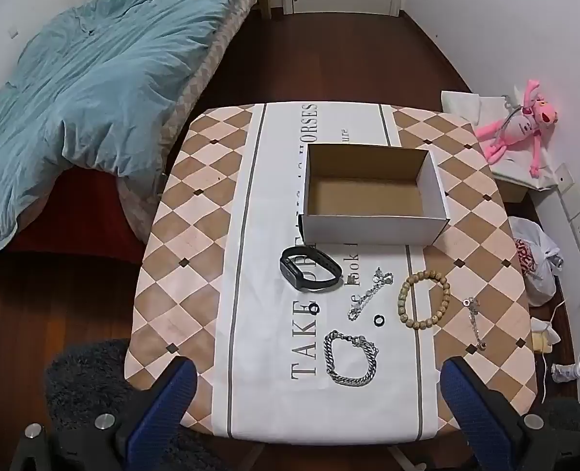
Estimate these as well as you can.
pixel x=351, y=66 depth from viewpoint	1434 mm.
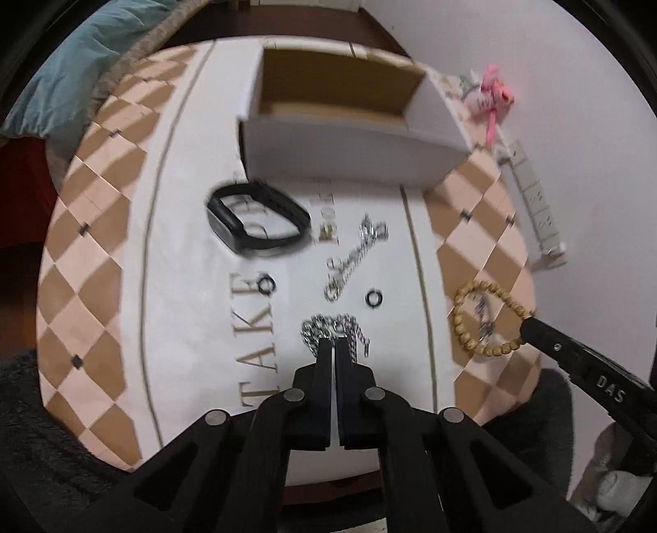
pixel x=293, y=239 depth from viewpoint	179 mm.
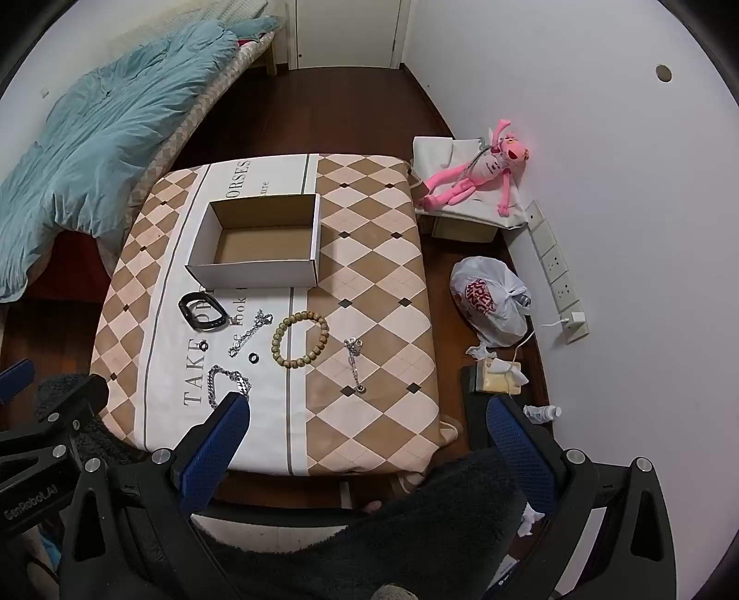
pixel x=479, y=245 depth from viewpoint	1000 mm.
